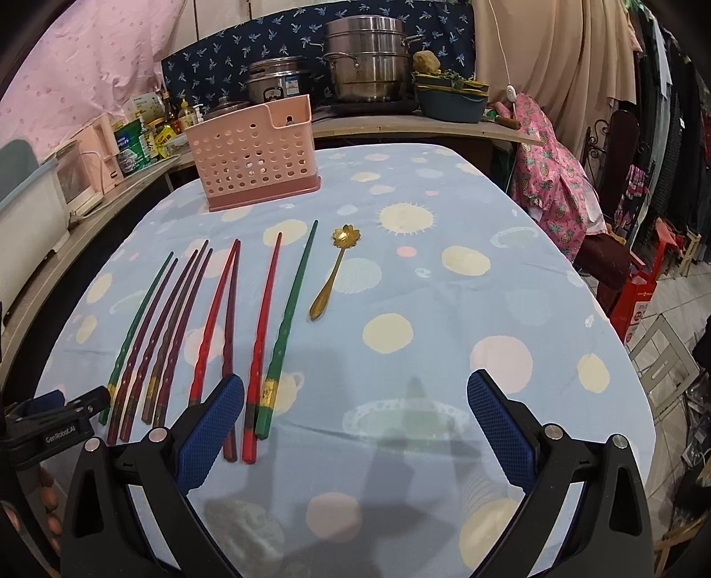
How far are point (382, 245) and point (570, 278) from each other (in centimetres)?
19.5

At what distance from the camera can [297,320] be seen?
209 mm

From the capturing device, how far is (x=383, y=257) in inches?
9.91

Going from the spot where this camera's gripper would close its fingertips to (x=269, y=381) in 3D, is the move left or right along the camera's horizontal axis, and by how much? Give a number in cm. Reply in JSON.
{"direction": "left", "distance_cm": 5.8}

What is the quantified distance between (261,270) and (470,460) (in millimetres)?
235

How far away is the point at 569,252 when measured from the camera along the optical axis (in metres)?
0.731

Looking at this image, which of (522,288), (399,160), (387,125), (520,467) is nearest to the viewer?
(520,467)

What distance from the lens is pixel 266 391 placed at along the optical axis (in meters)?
0.161

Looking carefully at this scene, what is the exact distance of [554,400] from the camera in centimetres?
13.7

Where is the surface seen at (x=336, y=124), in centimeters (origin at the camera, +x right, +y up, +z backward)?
(-5.8, 47.5, -64.2)

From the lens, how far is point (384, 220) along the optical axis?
297 millimetres

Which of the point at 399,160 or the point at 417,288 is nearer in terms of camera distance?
the point at 417,288

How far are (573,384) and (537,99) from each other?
4.238 feet

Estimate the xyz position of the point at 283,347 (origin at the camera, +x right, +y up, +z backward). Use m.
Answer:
(-0.052, -0.035, -0.189)

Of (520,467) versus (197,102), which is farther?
(197,102)

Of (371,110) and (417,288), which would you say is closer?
(417,288)

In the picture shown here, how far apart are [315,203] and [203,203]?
0.761 feet

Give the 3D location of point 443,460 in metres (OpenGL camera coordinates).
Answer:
(0.047, -0.088, -0.127)

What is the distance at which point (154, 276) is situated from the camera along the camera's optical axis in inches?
10.77

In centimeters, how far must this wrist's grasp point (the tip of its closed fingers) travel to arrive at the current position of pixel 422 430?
5.4

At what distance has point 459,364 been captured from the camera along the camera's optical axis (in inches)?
6.63

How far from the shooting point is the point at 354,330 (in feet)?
0.647

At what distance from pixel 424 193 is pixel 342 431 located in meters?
0.308

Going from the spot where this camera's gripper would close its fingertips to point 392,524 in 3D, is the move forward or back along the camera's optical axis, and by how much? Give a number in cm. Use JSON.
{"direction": "back", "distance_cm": 2.4}

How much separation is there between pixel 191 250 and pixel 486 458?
367 mm

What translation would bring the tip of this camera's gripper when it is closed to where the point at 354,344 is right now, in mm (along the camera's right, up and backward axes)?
(-3, 5, -59)

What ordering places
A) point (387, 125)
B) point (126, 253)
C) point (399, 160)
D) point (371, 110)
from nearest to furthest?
point (126, 253), point (399, 160), point (387, 125), point (371, 110)
